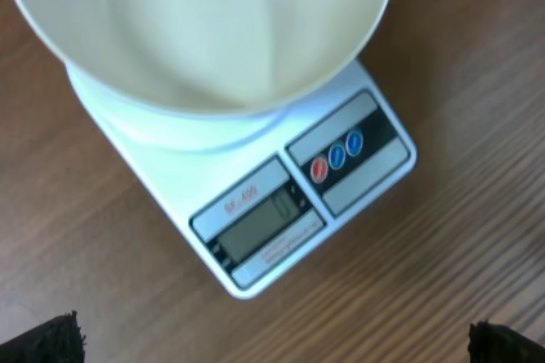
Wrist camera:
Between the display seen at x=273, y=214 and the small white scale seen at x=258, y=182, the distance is 2 centimeters.
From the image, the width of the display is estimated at 2 centimeters.
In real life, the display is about 5 centimeters long.
